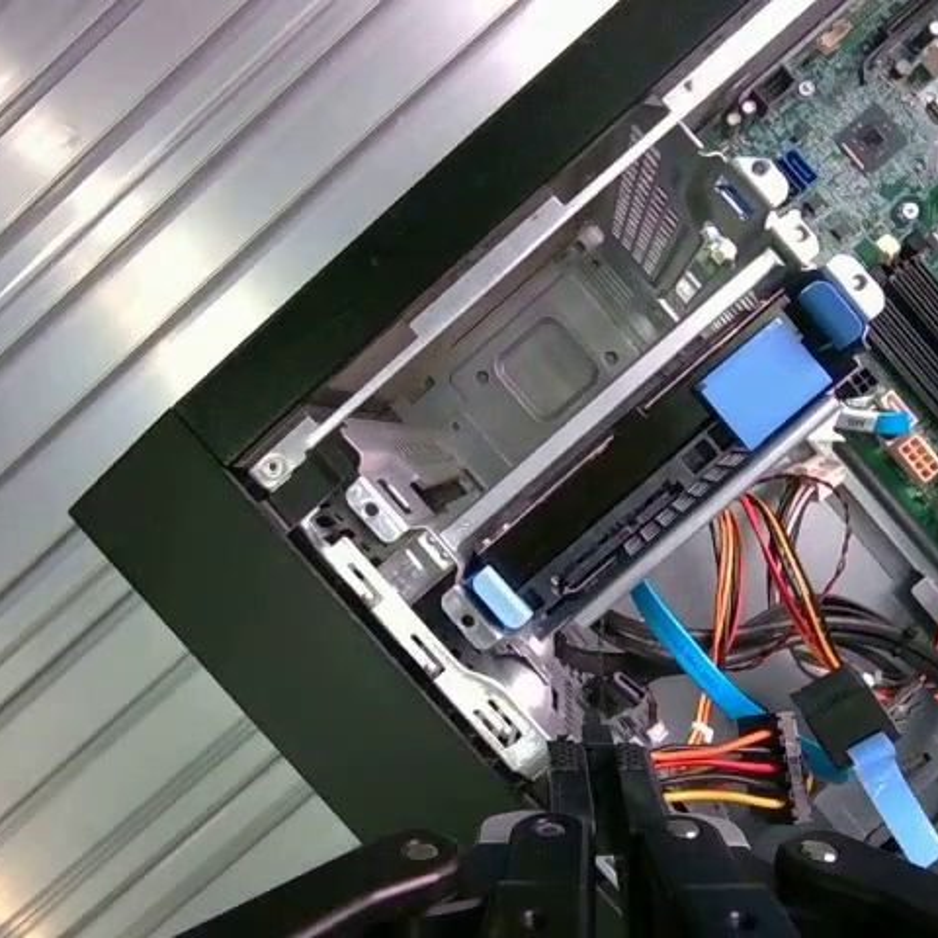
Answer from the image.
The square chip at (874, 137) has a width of 2.3 cm.
